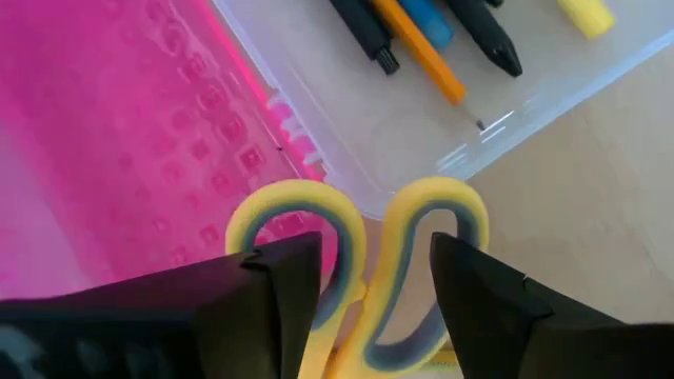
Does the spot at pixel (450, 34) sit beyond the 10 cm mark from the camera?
Yes.
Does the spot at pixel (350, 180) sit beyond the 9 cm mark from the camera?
Yes.
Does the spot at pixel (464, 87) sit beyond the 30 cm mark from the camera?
No.
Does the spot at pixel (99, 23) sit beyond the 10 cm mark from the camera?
Yes.
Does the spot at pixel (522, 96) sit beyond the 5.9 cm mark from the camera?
Yes.
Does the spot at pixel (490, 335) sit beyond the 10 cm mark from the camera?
No.
